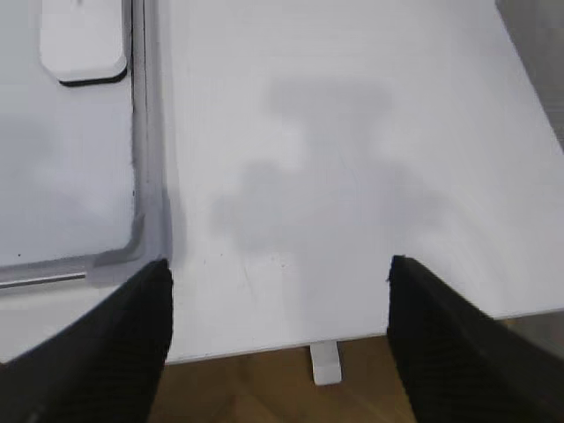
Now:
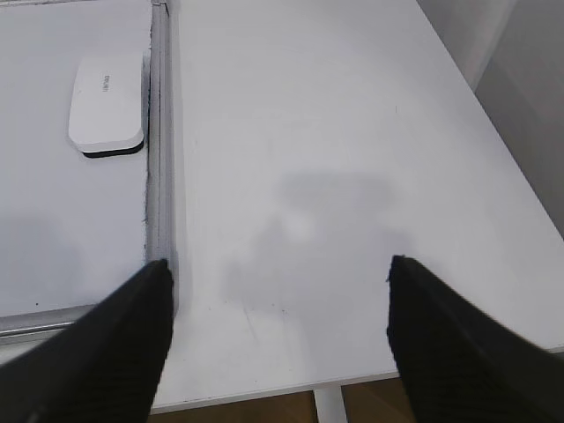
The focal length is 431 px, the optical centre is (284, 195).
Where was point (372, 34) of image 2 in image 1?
out of view
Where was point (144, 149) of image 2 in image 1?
[128, 77]
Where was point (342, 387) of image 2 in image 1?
[337, 342]
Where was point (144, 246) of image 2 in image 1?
[133, 192]
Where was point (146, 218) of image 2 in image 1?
[134, 161]
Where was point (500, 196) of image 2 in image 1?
[522, 144]
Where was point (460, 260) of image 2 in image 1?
[471, 215]
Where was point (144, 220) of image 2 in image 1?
[131, 163]
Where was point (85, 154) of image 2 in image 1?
[61, 83]
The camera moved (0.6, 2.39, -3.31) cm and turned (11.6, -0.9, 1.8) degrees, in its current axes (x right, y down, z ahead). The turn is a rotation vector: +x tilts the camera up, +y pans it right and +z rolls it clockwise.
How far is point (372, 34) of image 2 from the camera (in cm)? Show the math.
Same point in image 1: out of view, so can't triangulate
Estimated depth ≈ 52.5 cm
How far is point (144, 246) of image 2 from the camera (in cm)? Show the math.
Same point in image 1: (133, 192)
Lens distortion: small
Corrected for the turn = (133, 192) rotated by (-11.6, 0.9, -1.8) degrees = (139, 285)
Shift in y = 285 - 246 = 39 px
Pixels from centre = 285 - 195 = 90 px
Depth = (focal length * move down - pixels from centre * move ahead) / shift = (431 * 2.39 - 90 * (-3.31)) / 39 = (1030.09 - (-297.9)) / 39 = 1327.99 / 39 = 34.1 cm
